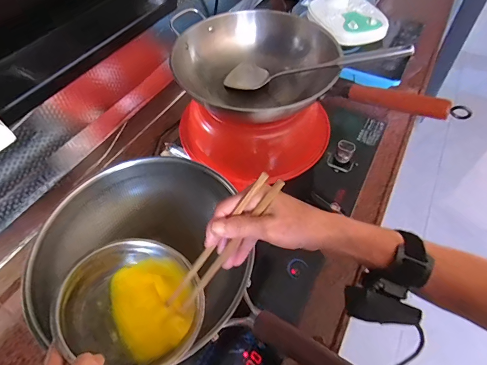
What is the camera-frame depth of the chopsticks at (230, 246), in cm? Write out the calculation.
Edges: (278, 180), (177, 310)
Actual span parallel to the image plane ≈ 17.3 cm
Span in the image = √((278 − 177)² + (310 − 180)²) = 165 px
Focal length ≈ 330 px
Distance from the camera = focal length × actual span ÷ span in the image = 330 × 17.3 ÷ 165 = 34.6 cm
